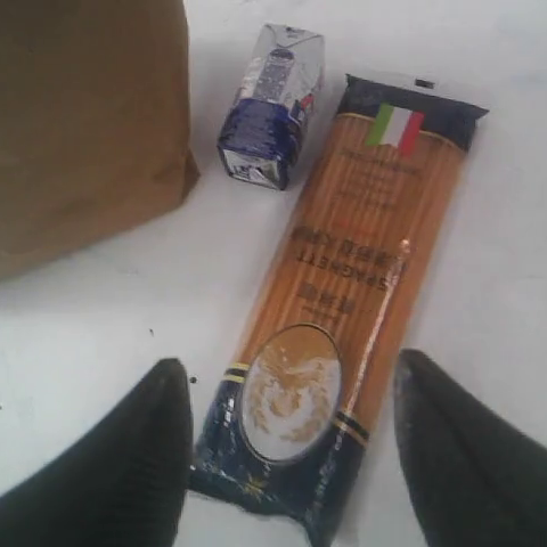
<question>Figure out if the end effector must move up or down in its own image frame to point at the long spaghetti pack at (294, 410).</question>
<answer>Down.</answer>
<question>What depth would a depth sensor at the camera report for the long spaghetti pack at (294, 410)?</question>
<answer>29.7 cm.</answer>
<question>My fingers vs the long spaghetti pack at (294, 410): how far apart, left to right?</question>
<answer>Right: 0.8 cm.</answer>
